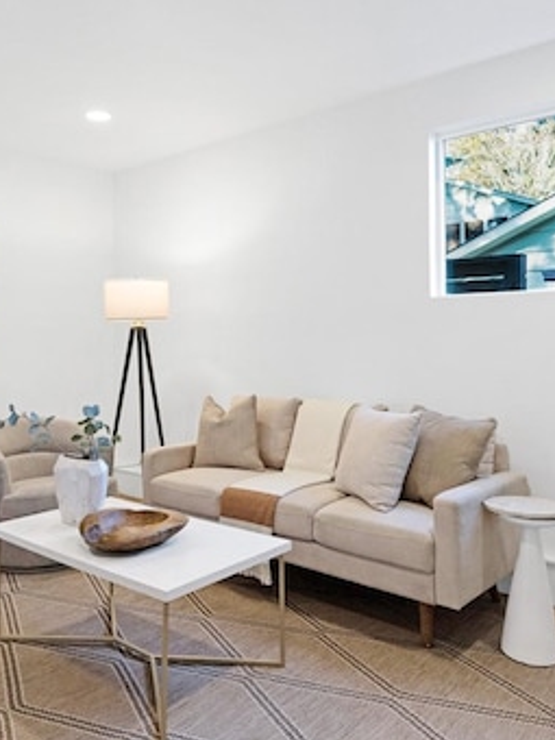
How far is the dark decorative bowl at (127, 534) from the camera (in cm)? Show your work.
Endpoints: (79, 526), (185, 526)
True span ~ 39.8 cm
Span in pixels = 185 - 79 = 106 px
Focal length ~ 660 px
Distance = focal length * true span / span in pixels = 660 * 39.8 / 106 = 247.8 cm
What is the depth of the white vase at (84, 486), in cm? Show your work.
Endpoints: (78, 458), (78, 526)
True span ~ 28.2 cm
Span in pixels = 526 - 458 = 68 px
Distance = focal length * true span / span in pixels = 660 * 28.2 / 68 = 273.7 cm
